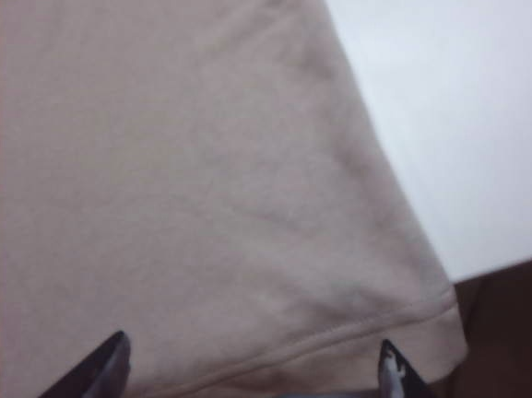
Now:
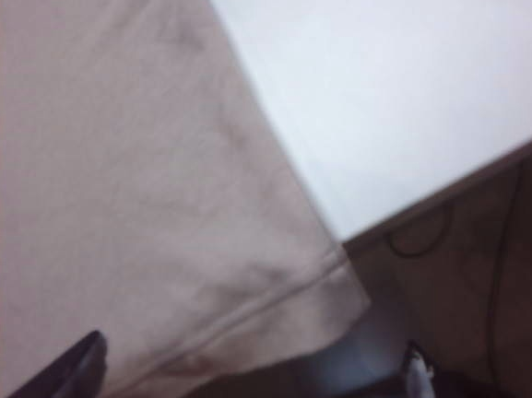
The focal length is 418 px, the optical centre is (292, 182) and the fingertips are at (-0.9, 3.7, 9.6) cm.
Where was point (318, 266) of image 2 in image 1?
[436, 303]
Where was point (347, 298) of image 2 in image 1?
[455, 339]
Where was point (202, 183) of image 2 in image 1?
[306, 201]
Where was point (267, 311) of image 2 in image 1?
[365, 338]
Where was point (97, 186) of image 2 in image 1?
[185, 183]
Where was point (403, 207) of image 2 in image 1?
[515, 262]
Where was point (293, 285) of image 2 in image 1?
[404, 316]
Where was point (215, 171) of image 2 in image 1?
[322, 193]
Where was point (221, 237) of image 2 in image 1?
[324, 256]
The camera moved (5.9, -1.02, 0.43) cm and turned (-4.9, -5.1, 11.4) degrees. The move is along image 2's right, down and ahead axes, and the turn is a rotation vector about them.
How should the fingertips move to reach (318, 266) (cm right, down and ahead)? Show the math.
Same point in image 1: (436, 303)
Lens distortion: small
Without the rotation = (436, 303) rotated by (4.9, 5.1, -11.4) degrees = (494, 234)
Disparity in x = 494 - 318 = 176 px
Pixels from centre = 494 - 292 = 202 px
Depth = (focal length * move right - pixels from centre * move ahead) / disparity = (418 * 5.9 - 202 * 0.43) / 176 = (2466.2 - 86.86) / 176 = 2379.34 / 176 = 13.5 cm
Right of the camera = (x - centre x) * depth / focal length = (318 - 292) * 13.5 / 418 = 0.8 cm
Down from the camera = (y - centre y) * depth / focal length = (266 - 182) * 13.5 / 418 = 2.7 cm
Offset = (right, down, depth) - fingertips = (0.8, 2.7, 13.5) - (-0.9, 3.7, 9.6) = (1.7, -1.0, 3.9) cm
Between the fingers? no
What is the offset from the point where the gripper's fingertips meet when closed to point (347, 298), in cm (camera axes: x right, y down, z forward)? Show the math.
Same point in image 1: (455, 339)
Lens distortion: small
Without the rotation = (455, 339) rotated by (4.9, 5.1, -11.4) degrees = (520, 266)
Disparity in x = 520 - 347 = 173 px
Pixels from centre = 520 - 292 = 228 px
Depth = (focal length * move right - pixels from centre * move ahead) / disparity = (418 * 5.9 - 228 * 0.43) / 173 = (2466.2 - 98.04) / 173 = 2368.16 / 173 = 13.7 cm
Right of the camera = (x - centre x) * depth / focal length = (347 - 292) * 13.7 / 418 = 1.8 cm
Down from the camera = (y - centre y) * depth / focal length = (298 - 182) * 13.7 / 418 = 3.8 cm
Offset = (right, down, depth) - fingertips = (1.8, 3.8, 13.7) - (-0.9, 3.7, 9.6) = (2.7, 0.1, 4.1) cm
Between the fingers? no
